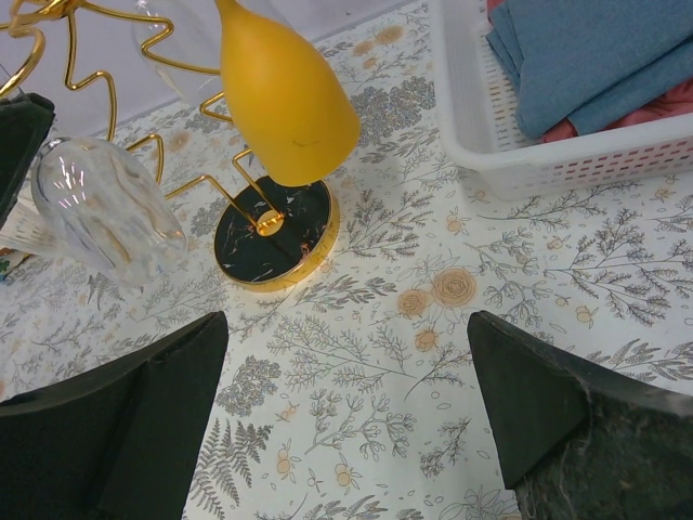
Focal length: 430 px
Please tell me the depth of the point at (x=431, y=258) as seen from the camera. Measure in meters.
roughly 0.412 meters
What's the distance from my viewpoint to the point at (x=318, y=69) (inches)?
roughly 10.6 inches
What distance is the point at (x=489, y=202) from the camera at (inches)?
roughly 16.4 inches
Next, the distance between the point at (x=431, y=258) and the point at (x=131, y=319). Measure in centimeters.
roughly 37.6 centimeters
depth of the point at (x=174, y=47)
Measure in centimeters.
roughly 68.4 centimeters
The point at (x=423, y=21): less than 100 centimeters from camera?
yes
